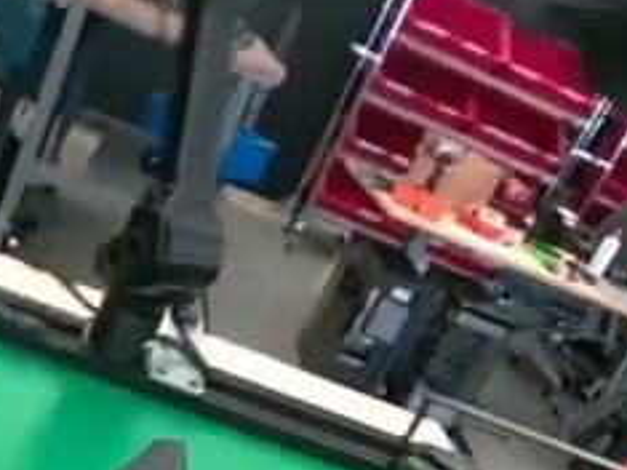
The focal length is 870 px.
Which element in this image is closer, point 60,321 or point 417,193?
point 60,321

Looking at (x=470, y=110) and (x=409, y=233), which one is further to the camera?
(x=470, y=110)

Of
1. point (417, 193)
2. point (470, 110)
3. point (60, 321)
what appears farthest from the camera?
point (470, 110)

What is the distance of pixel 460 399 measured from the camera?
10.015 ft

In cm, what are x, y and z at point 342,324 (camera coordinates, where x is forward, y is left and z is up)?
(295.6, -9.0, -30.8)

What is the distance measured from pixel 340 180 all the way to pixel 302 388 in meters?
2.924

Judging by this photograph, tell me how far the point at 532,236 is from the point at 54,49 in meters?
1.893

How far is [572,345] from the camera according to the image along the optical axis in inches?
154.05

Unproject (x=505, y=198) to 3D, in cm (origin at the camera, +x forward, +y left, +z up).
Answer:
(336.8, -69.9, 12.4)

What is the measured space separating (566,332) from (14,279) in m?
3.425

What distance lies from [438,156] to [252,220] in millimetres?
1127

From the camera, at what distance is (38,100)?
101.77 inches

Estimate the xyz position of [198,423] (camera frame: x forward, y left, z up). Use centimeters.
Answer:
(69.4, 9.5, -15.5)

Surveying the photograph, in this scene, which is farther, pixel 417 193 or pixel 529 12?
pixel 417 193

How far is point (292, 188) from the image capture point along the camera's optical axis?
3937 millimetres

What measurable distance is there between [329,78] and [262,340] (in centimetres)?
138.5

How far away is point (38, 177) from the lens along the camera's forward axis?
2.704 metres

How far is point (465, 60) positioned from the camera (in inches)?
151.56

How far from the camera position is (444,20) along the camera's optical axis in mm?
3834

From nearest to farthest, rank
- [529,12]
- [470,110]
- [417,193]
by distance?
[529,12] → [417,193] → [470,110]

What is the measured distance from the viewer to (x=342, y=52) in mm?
3814

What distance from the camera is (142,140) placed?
3367 mm

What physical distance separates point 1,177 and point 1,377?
89.77 inches
